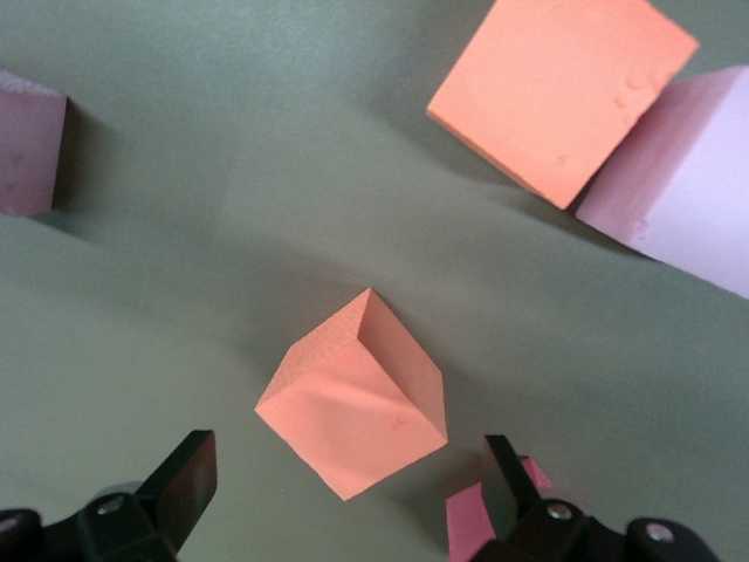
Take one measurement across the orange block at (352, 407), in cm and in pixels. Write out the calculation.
True size ≈ 8.0 cm
Edge pixels: (296, 453), (423, 351)
Size in the image = √((423 - 296)² + (453 - 351)²) = 163 px
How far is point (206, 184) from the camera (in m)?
0.229
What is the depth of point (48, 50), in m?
0.216
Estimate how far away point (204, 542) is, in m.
0.312
